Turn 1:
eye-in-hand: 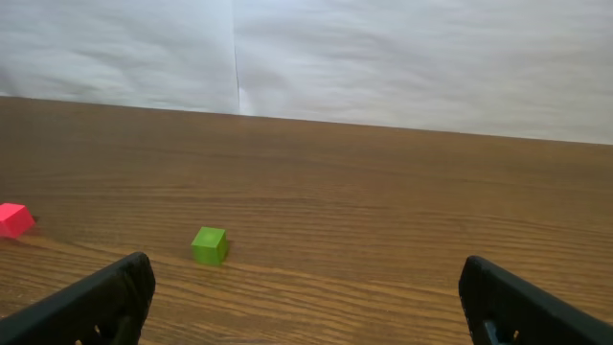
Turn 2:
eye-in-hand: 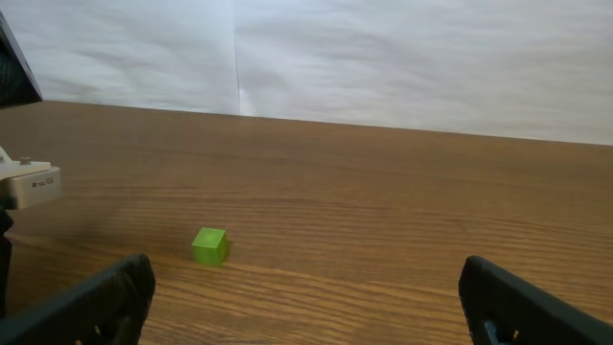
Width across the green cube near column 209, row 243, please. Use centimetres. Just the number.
3.6

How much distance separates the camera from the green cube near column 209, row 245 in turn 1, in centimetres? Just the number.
30.3

